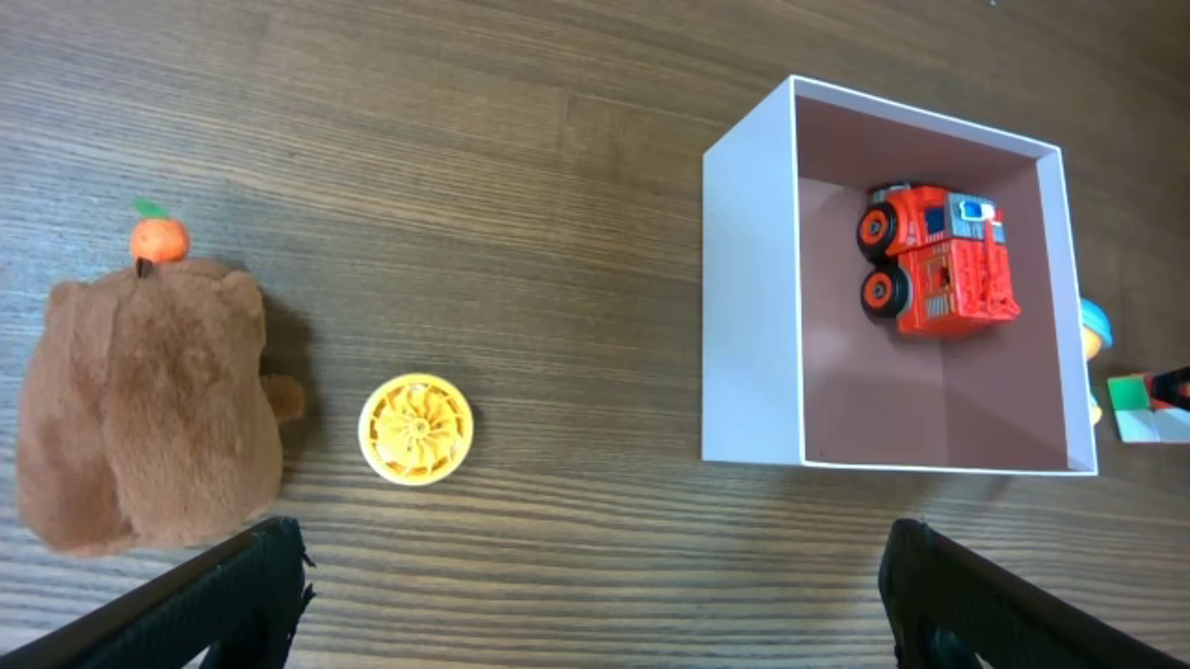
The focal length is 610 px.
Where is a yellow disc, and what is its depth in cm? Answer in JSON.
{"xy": [415, 417], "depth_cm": 27.5}
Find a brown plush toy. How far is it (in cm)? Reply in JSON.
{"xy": [151, 407], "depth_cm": 19.7}
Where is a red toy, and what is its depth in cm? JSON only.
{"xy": [932, 231], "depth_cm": 35.7}
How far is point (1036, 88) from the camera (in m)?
0.501
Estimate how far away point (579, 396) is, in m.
0.329
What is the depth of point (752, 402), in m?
0.303
